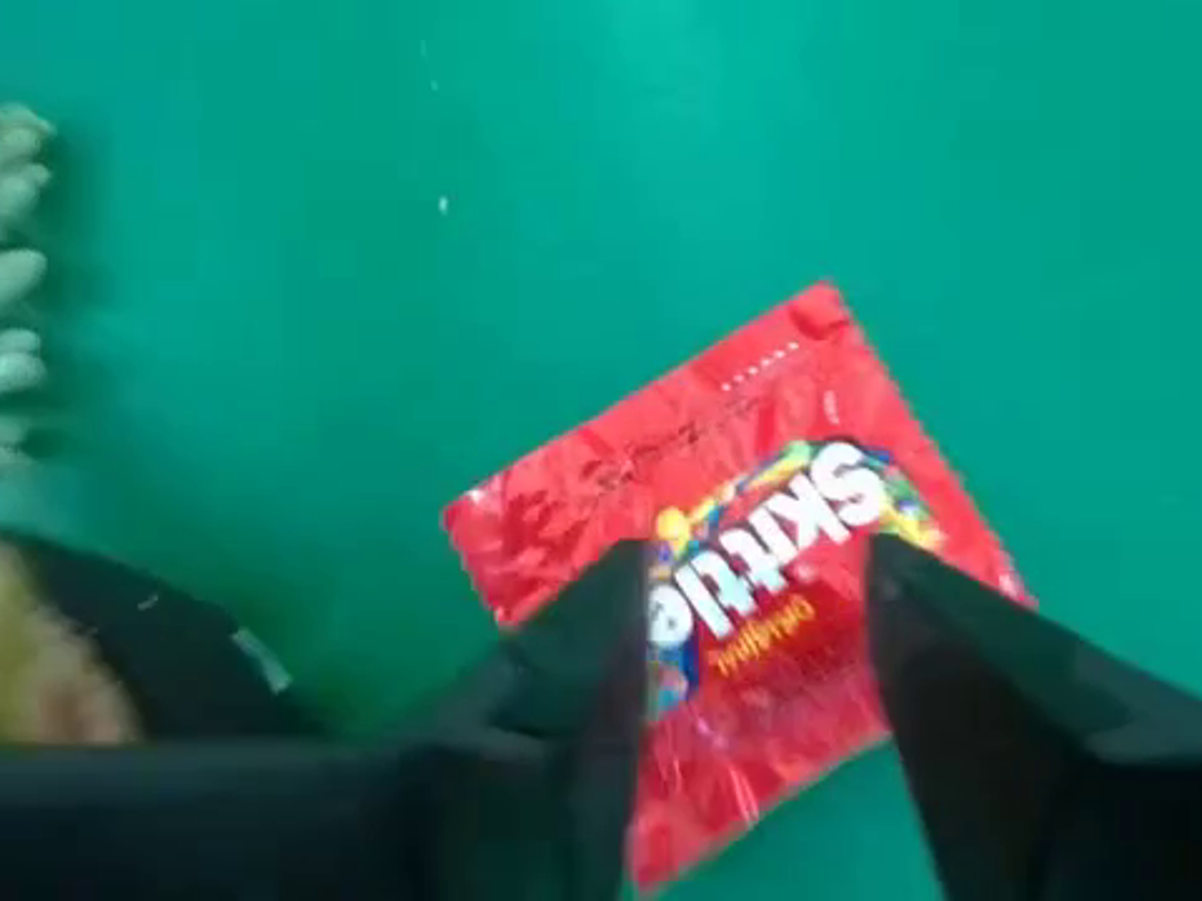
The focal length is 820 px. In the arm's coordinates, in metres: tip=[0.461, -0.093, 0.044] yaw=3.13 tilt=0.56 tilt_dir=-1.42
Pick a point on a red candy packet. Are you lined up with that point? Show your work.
Red candy packet: pixel (729, 589)
Going straight down, the gripper lands at: (754, 583)
Error right in the image: about -0.004 m
Error up in the image: about -0.001 m
Image right, in the arm's axes = (cos(yaw), sin(yaw)) = (cos(3.13), sin(3.13)) = (-1.000, 0.012)
Image up, in the arm's axes = (-sin(yaw), cos(yaw)) = (-0.012, -1.000)
Move = error right * image right + error up * image up = -0.004 * (-1.000, 0.012) + (-0.001) * (-0.012, -1.000) = (0.004, 0.001) m
Target = tip + move = (0.461, -0.093) + (0.004, 0.001) = (0.465, -0.092) m
Distance to move = sqrt(0.004^2 + 0.001^2) = 0.004 m
Lined up (within 0.02 m)? 0.004 < 0.02, so yes
